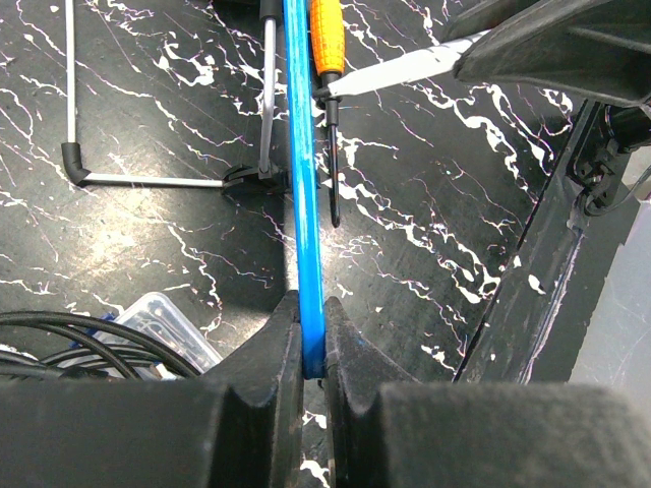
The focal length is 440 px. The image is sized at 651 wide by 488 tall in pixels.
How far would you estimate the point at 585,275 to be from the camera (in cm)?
46.8

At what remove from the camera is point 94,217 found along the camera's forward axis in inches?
11.16

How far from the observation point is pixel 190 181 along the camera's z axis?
1.018ft

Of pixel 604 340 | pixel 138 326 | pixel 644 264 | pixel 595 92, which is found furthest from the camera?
pixel 644 264

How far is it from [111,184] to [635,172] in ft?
1.833

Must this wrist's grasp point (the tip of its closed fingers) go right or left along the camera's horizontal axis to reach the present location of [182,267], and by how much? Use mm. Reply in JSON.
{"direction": "left", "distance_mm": 95}

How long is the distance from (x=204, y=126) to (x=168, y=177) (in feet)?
0.155

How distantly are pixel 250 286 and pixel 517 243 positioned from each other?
0.270 meters

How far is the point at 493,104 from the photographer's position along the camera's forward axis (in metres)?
0.441

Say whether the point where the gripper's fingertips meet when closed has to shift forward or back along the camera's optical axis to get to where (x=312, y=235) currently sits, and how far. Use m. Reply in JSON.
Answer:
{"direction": "back", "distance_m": 0.042}

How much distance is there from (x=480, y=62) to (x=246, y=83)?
0.227 meters

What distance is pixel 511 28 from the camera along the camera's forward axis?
0.146m

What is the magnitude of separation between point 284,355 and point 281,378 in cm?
1.3

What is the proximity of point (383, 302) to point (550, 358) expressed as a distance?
200 mm

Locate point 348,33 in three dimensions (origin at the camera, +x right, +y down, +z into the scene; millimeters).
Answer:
(20, -182, 381)

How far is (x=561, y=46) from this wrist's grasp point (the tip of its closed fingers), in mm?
126

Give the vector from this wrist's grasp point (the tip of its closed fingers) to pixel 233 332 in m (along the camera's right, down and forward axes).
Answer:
(-0.062, 0.044, 0.163)

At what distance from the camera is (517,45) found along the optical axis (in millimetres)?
149

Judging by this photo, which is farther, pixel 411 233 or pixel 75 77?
pixel 411 233

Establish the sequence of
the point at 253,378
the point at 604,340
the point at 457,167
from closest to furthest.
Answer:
the point at 253,378, the point at 457,167, the point at 604,340

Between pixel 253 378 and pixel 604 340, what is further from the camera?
pixel 604 340

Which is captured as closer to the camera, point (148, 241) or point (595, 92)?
point (595, 92)

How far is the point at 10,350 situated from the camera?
0.831ft

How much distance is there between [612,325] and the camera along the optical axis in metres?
0.478

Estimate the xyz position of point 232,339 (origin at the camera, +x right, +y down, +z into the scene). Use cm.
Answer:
(-6.6, 6.8, 31.1)

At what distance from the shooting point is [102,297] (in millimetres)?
280

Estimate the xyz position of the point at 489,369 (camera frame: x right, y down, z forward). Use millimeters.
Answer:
(151, 115, 402)
